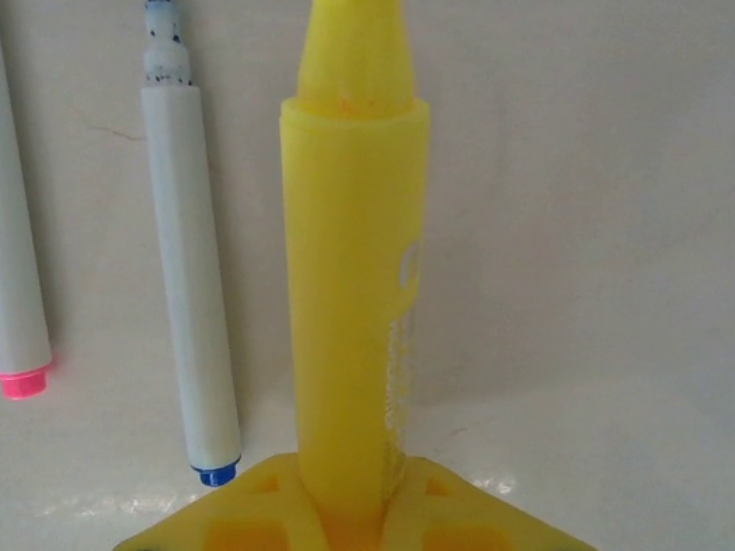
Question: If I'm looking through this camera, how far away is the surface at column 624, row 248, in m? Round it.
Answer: In this image, the depth of the surface at column 624, row 248 is roughly 0.10 m.

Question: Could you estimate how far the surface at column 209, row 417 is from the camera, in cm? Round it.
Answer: The estimated depth of the surface at column 209, row 417 from the camera is 10 cm.

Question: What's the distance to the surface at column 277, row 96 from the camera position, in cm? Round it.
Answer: In camera coordinates, the surface at column 277, row 96 has a depth of 9 cm.

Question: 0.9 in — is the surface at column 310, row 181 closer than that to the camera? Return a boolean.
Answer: false

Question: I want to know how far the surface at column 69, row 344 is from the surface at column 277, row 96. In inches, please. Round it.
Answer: The surface at column 69, row 344 and the surface at column 277, row 96 are 2 in apart.

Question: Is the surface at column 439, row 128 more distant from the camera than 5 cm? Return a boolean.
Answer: true

